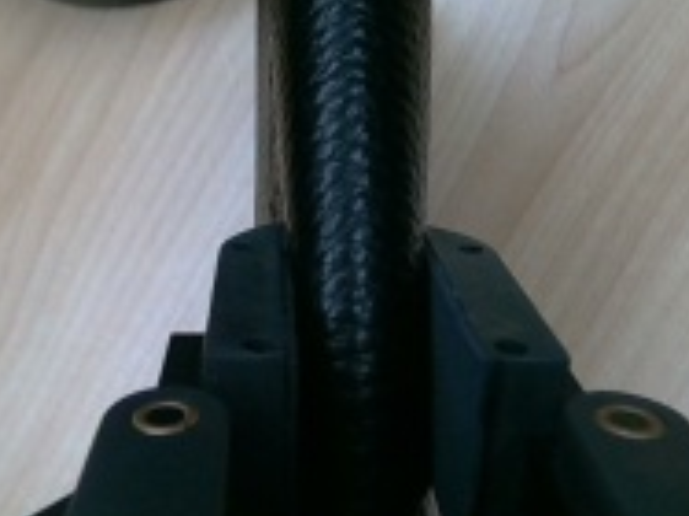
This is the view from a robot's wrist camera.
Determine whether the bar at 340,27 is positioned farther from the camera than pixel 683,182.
no

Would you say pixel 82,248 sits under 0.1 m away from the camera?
no

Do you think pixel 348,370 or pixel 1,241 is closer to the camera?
pixel 348,370

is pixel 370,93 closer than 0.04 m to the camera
no

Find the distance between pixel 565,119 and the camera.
0.217 m

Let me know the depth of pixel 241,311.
0.087 m

